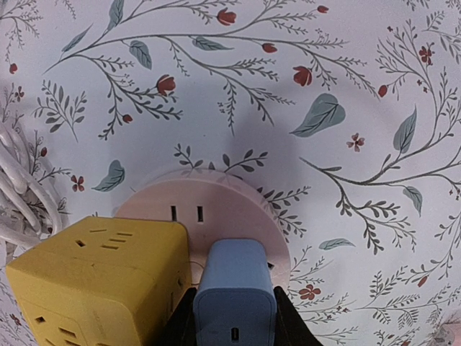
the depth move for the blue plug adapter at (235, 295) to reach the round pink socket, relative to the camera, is farther
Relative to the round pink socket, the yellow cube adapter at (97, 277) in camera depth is closer.
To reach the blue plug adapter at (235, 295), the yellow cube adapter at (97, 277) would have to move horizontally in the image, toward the right.
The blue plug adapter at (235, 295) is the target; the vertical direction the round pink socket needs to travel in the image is down.
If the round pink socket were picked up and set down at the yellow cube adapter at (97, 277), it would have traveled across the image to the left.
